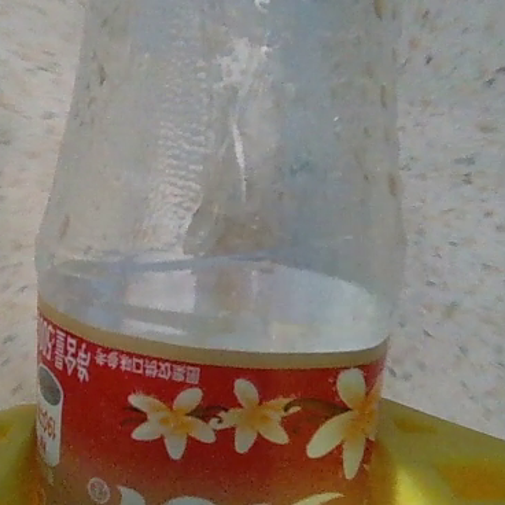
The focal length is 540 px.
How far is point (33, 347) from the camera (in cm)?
17.6
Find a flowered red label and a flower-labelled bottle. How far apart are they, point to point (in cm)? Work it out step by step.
Flowered red label: pixel (180, 450), depth ≈ 6.2 cm
Flower-labelled bottle: pixel (232, 445), depth ≈ 6.2 cm
Offset across the image ≈ 0.6 cm
Depth offset = 6.2 − 6.2 = 0.0 cm
Distance = √(offset across the image² + depth offset²) = √(0.6² + 0.0²) = 0.6 cm
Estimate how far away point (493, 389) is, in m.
0.152
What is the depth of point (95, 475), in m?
0.066
